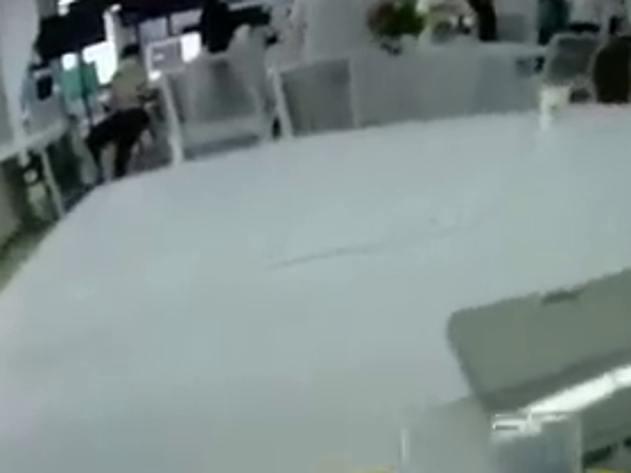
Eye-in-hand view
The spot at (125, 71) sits 4102 mm from the camera.
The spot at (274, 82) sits 1780 mm from the camera.
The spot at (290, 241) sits 621 mm from the camera.
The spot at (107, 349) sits 479 mm from the camera.
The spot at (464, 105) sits 1136 mm from the camera.
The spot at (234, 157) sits 1106 mm from the camera.
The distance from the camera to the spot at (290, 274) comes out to 542 mm.
